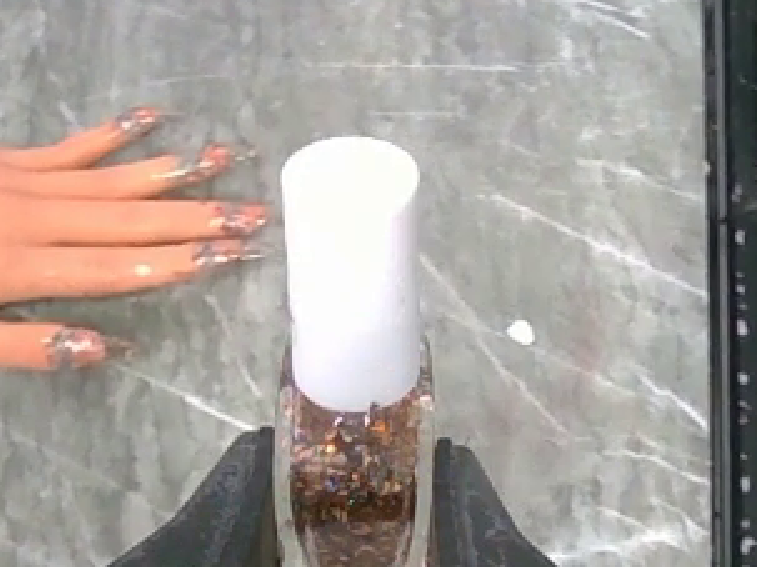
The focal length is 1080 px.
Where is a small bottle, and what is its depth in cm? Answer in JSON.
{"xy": [351, 420], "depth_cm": 12.9}
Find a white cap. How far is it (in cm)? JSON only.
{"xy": [351, 176], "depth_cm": 11.9}
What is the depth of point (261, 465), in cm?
13.1
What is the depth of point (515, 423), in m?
0.404
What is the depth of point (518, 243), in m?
0.427
